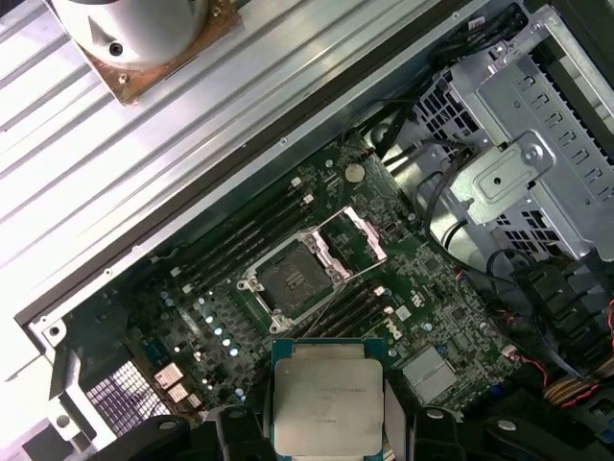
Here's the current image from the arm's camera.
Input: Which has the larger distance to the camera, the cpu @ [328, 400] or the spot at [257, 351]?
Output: spot at [257, 351]
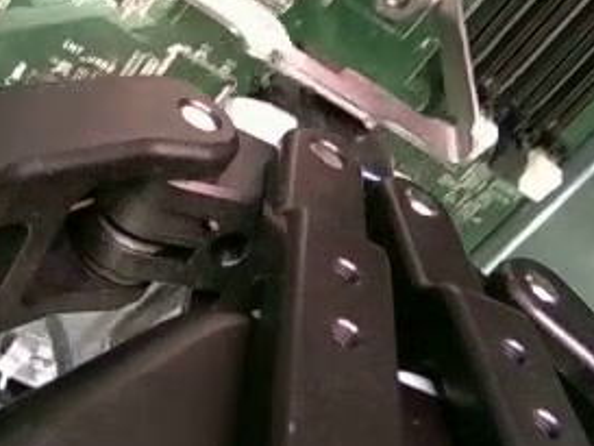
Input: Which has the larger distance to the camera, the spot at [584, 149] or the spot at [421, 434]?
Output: spot at [584, 149]
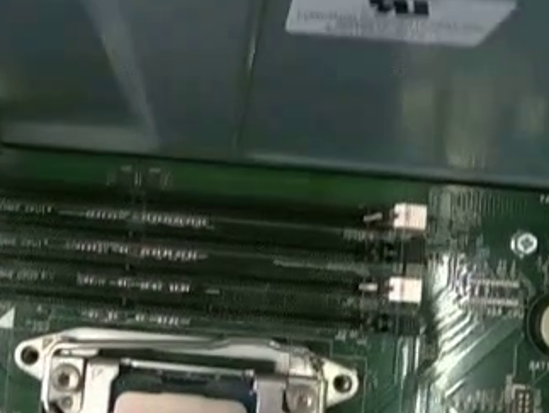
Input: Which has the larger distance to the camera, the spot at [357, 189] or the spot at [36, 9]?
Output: spot at [357, 189]
